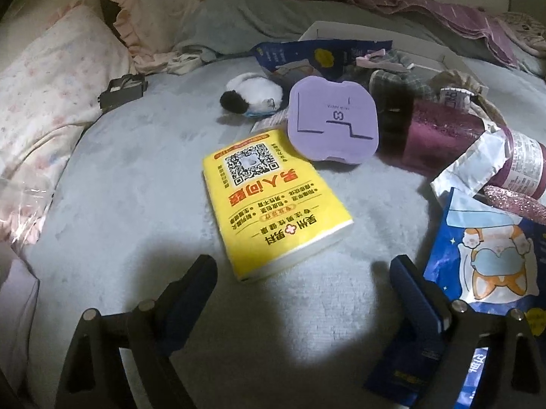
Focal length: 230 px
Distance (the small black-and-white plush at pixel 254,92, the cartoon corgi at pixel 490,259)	21.7 centimeters
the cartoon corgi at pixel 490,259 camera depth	8.8 centimeters
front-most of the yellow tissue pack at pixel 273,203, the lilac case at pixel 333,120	The yellow tissue pack
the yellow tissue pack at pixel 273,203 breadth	6.4 centimeters
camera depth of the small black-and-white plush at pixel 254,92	19.4 centimeters
